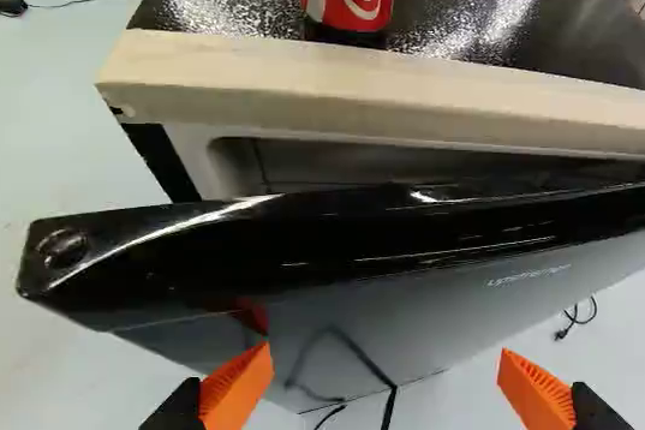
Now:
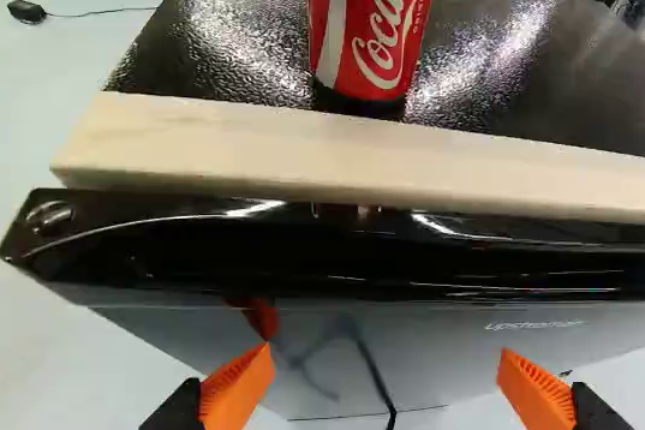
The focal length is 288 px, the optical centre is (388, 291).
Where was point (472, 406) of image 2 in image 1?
[471, 371]
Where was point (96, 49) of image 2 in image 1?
[81, 39]
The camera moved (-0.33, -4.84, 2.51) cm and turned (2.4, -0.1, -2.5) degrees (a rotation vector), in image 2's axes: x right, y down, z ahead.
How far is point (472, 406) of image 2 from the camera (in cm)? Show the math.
In image 1: (471, 371)
Lens distortion: small
With the camera's turn undone = (471, 371) rotated by (-2.4, 0.1, 2.5) degrees = (469, 388)
Disparity in y = 388 - 406 = -18 px
Pixels from centre = 388 - 291 = 97 px
Depth = (focal length * move down - pixels from centre * move ahead) / disparity = (288 * (-4.84) - 97 * 2.51) / (-18) = (-1393.92 - 243.47) / (-18) = -1637.39 / (-18) = 91.0 cm
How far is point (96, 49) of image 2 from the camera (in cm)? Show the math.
In image 1: (81, 39)
Lens distortion: too large to triangulate
Depth ~ 131.5 cm
